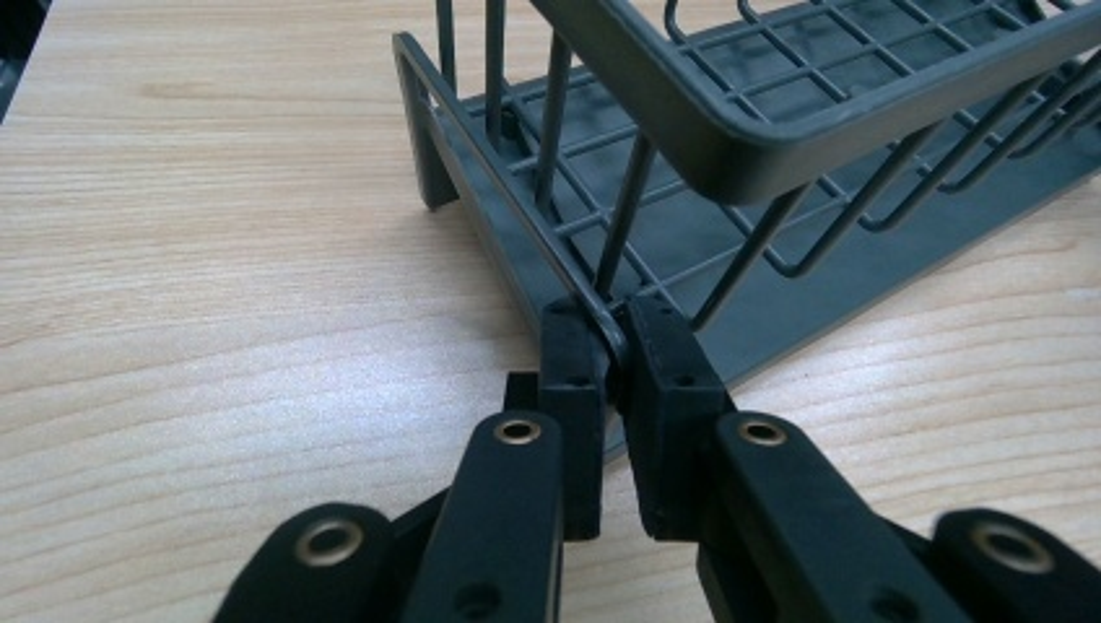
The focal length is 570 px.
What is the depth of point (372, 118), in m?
0.189
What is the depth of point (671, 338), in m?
0.088
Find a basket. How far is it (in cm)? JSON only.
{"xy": [751, 170], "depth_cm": 5.8}
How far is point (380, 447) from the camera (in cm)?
13.5
